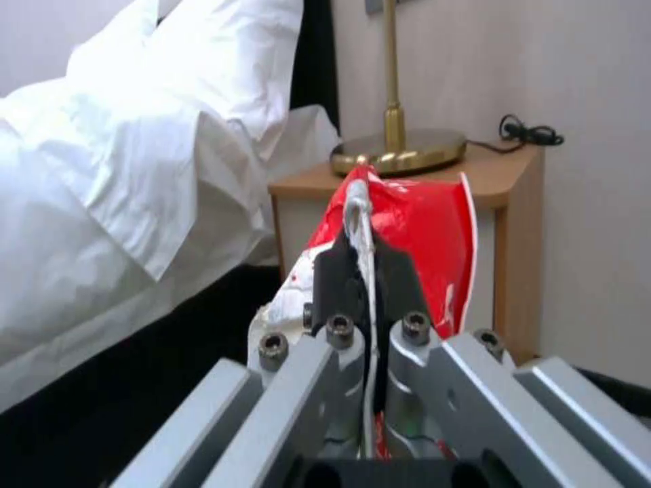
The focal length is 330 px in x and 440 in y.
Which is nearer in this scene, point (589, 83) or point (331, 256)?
point (331, 256)

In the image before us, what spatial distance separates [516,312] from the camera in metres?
0.469

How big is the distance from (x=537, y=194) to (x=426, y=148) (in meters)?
0.212

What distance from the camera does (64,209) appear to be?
0.402 metres

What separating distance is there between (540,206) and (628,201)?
0.178 meters

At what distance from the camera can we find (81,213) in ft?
1.352

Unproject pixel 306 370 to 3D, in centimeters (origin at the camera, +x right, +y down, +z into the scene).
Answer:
(-0.5, 2.2, 7.7)

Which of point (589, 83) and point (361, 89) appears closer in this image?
point (589, 83)

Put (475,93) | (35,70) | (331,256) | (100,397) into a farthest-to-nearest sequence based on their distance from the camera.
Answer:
(35,70) → (475,93) → (100,397) → (331,256)

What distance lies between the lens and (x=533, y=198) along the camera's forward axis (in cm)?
51.8

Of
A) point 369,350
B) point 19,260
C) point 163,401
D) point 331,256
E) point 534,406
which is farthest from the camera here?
point 163,401

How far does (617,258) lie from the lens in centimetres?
63.8

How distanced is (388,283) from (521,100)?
2.356 ft

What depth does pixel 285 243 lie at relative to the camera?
0.599 meters

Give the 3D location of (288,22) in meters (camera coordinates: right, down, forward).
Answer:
(-0.091, -0.395, 0.781)

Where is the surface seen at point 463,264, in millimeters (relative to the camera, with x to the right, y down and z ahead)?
(64, 7, 154)

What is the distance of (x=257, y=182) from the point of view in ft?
1.847

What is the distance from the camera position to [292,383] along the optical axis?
0.073m

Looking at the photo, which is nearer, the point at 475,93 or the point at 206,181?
the point at 206,181

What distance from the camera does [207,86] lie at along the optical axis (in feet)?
2.398

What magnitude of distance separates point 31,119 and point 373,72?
26.97 inches

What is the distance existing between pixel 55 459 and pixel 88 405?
0.205 ft

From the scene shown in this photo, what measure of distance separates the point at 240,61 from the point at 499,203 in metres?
0.592
